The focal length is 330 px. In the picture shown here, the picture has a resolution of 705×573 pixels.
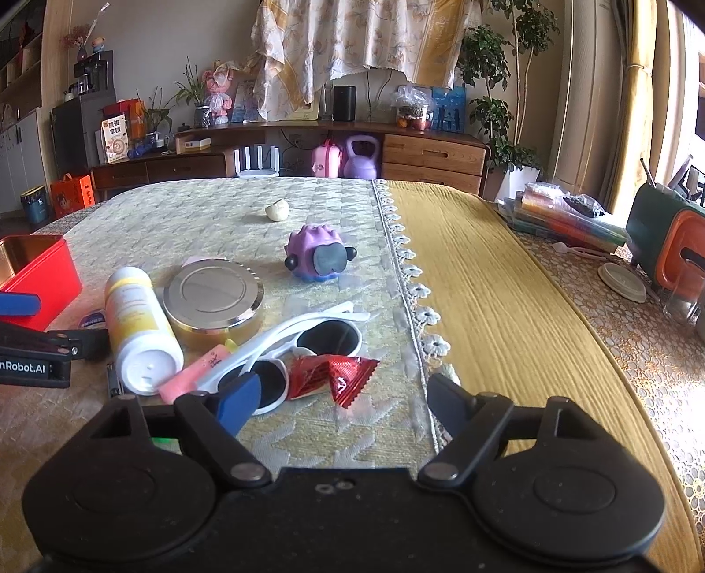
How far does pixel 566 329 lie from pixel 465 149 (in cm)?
142.4

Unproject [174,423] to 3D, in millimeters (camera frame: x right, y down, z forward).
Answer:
(-49, 35, 80)

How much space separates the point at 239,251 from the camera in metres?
0.341

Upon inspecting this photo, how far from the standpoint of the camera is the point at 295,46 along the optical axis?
1373 millimetres

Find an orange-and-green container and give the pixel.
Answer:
(669, 243)

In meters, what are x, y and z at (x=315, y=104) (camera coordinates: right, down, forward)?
(-0.168, -1.096, 1.596)

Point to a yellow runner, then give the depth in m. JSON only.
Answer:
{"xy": [484, 308], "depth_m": 0.272}

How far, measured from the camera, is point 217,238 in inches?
14.38

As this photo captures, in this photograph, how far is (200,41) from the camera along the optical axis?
143.6 cm

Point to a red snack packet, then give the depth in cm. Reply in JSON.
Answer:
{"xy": [334, 375], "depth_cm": 17.8}

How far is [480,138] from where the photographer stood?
1.539 meters

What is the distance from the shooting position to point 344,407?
0.563 ft

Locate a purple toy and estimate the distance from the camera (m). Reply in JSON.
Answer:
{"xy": [315, 255], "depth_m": 0.264}

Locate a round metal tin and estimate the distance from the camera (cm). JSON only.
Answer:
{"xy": [213, 295], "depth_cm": 22.0}

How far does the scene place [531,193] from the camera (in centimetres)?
46.7

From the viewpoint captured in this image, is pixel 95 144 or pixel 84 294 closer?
pixel 84 294

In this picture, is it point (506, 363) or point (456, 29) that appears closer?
point (506, 363)

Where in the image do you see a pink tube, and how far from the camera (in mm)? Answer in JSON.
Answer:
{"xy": [193, 375], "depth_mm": 180}

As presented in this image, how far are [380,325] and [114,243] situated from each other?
36.7 cm

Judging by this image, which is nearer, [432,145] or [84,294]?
[84,294]

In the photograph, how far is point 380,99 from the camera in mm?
1625

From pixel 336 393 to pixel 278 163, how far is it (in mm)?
1801

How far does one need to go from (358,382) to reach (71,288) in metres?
0.305
